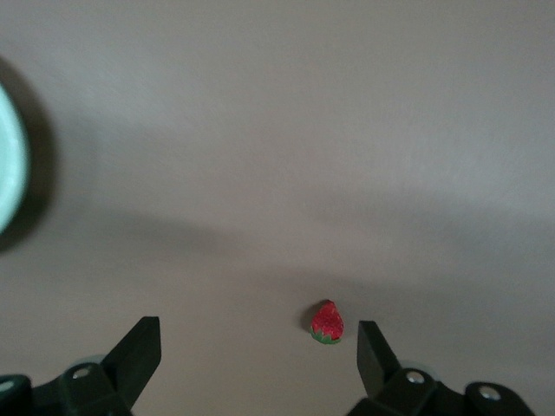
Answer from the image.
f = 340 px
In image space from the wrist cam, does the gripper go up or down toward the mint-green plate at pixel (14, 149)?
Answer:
Up.
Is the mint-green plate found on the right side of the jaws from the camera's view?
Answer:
No.
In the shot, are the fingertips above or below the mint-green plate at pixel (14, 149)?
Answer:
Below.
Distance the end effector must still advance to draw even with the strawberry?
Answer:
0.126 metres.
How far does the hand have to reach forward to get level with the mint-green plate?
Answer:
0.114 metres.
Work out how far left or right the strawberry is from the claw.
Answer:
0.051 metres to the right.
